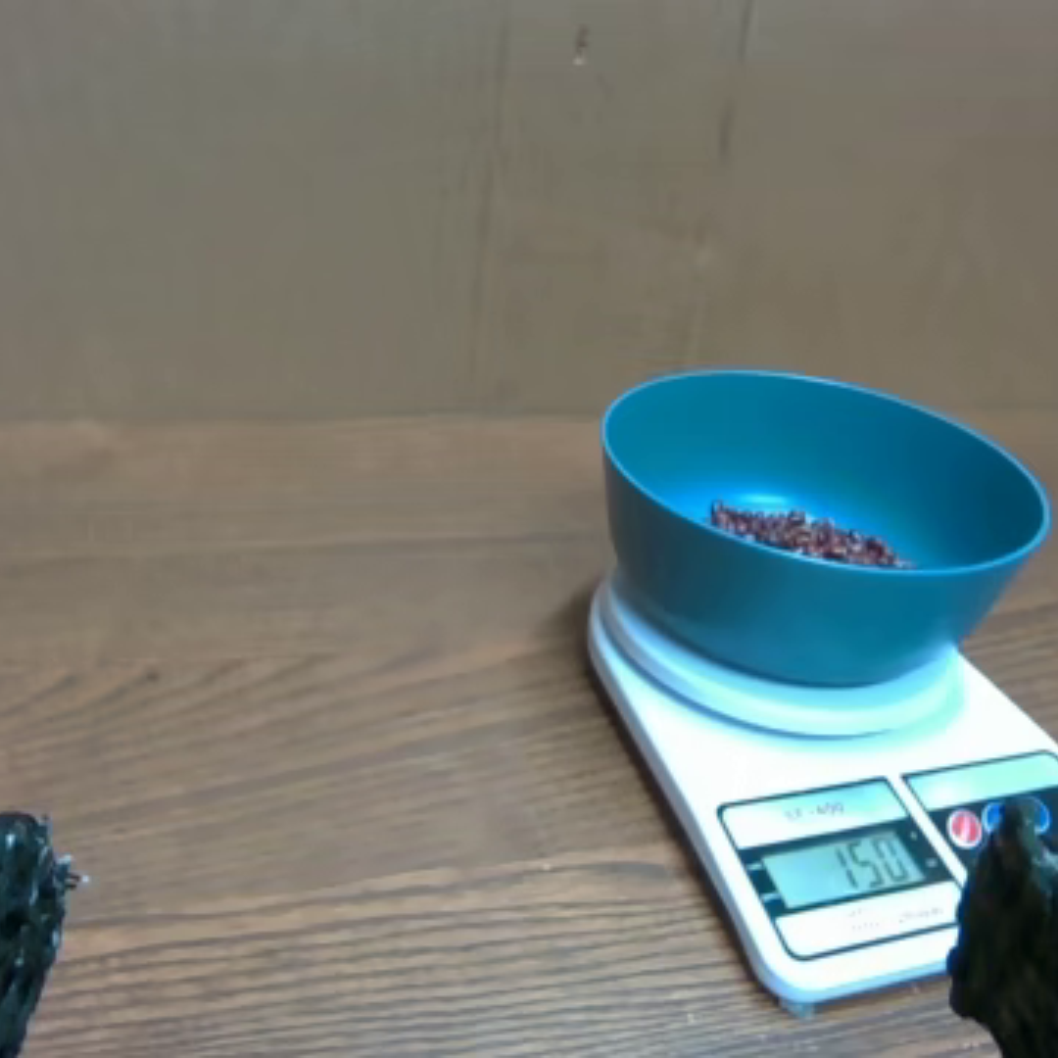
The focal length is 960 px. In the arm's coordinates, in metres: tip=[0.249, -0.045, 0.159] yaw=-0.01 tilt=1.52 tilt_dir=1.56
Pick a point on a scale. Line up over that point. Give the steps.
Scale: at (877, 839)
Where the gripper would land: below the image
Error right in the image ≈ 0.130 m
Error up in the image ≈ 0.157 m
Image right, in the arm's axes = (cos(yaw), sin(yaw)) = (cos(-0.01), sin(-0.01)) = (1.000, -0.010)
Image up, in the arm's axes = (-sin(yaw), cos(yaw)) = (0.010, 1.000)
Move = error right × image right + error up × image up = 0.130 × (1.000, -0.010) + 0.157 × (0.010, 1.000) = (0.132, 0.156) m
New position = tip + move = (0.249, -0.045) + (0.132, 0.156) = (0.381, 0.111) m
Length of the move = √(0.132² + 0.156²) = 0.204 m
Lined up before moving (within 0.02 m)? 0.204 ≥ 0.02, so no
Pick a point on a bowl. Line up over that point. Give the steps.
Bowl: at (821, 530)
Where the gripper would land: below the image
Error right in the image ≈ 0.143 m
Error up in the image ≈ 0.307 m
Image right, in the arm's axes = (cos(yaw), sin(yaw)) = (cos(-0.01), sin(-0.01)) = (1.000, -0.010)
Image up, in the arm's axes = (-sin(yaw), cos(yaw)) = (0.010, 1.000)
Move = error right × image right + error up × image up = 0.143 × (1.000, -0.010) + 0.307 × (0.010, 1.000) = (0.146, 0.306) m
New position = tip + move = (0.249, -0.045) + (0.146, 0.306) = (0.395, 0.261) m
Length of the move = √(0.146² + 0.306²) = 0.339 m
Lined up before moving (within 0.02 m)? 0.339 ≥ 0.02, so no
